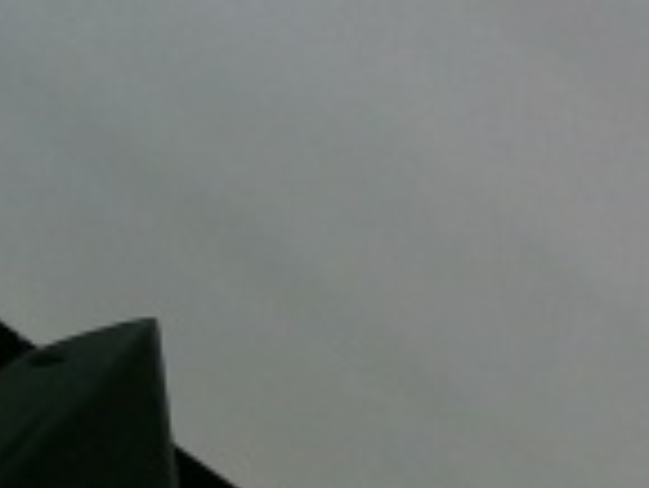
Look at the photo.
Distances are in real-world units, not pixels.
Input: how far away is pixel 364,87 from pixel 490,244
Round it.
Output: ~6 centimeters
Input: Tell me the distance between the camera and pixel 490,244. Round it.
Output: ~30 centimeters
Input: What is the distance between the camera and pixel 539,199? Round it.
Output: ~29 centimeters
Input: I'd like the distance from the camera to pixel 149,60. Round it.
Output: ~31 centimeters
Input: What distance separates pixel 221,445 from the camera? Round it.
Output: ~34 centimeters
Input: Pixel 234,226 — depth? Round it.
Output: ~32 centimeters
